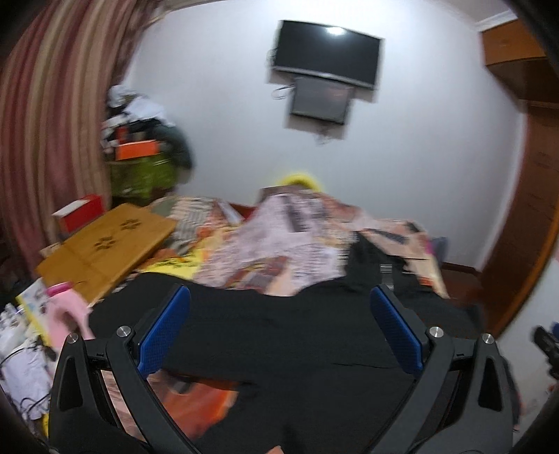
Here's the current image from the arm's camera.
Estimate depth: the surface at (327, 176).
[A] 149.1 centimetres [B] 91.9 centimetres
A
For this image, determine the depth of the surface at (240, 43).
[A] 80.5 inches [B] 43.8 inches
B
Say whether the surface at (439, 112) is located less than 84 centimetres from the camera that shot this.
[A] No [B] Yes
A
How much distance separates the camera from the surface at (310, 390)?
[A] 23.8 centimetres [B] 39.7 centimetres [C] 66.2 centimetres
A
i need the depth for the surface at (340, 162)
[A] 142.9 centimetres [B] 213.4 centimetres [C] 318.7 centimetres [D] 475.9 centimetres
A
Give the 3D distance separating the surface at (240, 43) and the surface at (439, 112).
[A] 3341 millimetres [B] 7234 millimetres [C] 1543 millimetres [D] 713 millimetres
C
